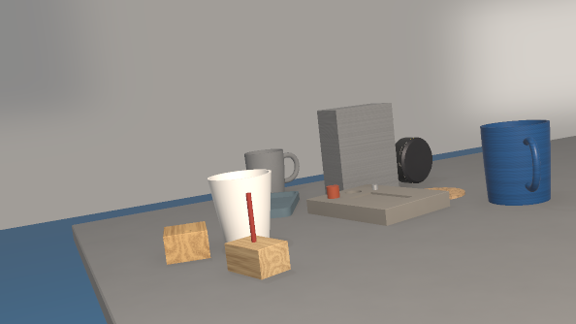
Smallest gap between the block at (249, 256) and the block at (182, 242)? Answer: Around 6.7 cm
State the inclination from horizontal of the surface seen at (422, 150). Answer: Around 90°
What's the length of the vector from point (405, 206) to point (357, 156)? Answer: Around 20.9 cm
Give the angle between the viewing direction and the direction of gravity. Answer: Around 83°
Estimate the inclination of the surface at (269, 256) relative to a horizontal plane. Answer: Around 90°
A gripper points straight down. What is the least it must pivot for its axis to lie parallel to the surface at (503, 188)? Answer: Around 3°
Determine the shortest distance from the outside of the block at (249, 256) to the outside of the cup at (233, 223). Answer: Around 6.8 cm
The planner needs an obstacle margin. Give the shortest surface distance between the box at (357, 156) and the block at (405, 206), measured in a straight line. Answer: Around 0.8 cm
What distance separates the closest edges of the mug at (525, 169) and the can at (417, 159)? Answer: Around 19.1 cm
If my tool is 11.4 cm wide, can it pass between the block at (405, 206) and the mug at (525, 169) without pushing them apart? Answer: No
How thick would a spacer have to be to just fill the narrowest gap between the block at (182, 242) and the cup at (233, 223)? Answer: Around 1.8 cm
